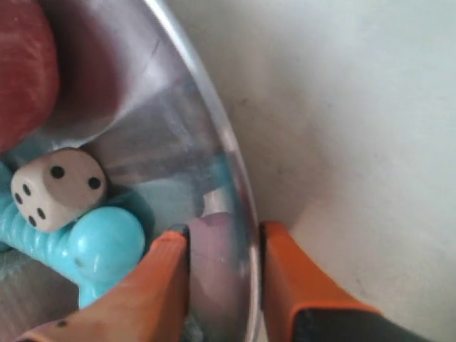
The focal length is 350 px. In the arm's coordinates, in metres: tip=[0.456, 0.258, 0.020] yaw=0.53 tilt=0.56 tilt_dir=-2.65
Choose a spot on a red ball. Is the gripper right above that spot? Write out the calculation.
Red ball: at (29, 69)
Spot straight below the gripper: (231, 244)
Gap right in the image ≈ -0.060 m
Gap up in the image ≈ 0.057 m
Image right, in the arm's axes = (cos(yaw), sin(yaw)) = (cos(0.53), sin(0.53)) = (0.863, 0.506)
Image up, in the arm's axes = (-sin(yaw), cos(yaw)) = (-0.506, 0.863)
Move = gap right * image right + gap up * image up = -0.060 * (0.863, 0.506) + 0.057 * (-0.506, 0.863) = (-0.081, 0.019) m
Target = tip + move = (0.456, 0.258) + (-0.081, 0.019) = (0.375, 0.277) m
Length of the move = sqrt((-0.081)^2 + 0.019^2) = 0.083 m
Lined up (within 0.02 m)? 0.083 >= 0.02, so no
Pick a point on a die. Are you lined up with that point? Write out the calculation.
Die: at (60, 185)
Spot straight below the gripper: (231, 244)
Gap right in the image ≈ -0.060 m
Gap up in the image ≈ 0.017 m
Image right, in the arm's axes = (cos(yaw), sin(yaw)) = (cos(0.53), sin(0.53)) = (0.863, 0.506)
Image up, in the arm's axes = (-sin(yaw), cos(yaw)) = (-0.506, 0.863)
Move = gap right * image right + gap up * image up = -0.060 * (0.863, 0.506) + 0.017 * (-0.506, 0.863) = (-0.060, -0.016) m
Target = tip + move = (0.456, 0.258) + (-0.060, -0.016) = (0.396, 0.242) m
Length of the move = sqrt((-0.060)^2 + (-0.016)^2) = 0.062 m
Lined up (within 0.02 m)? 0.062 >= 0.02, so no
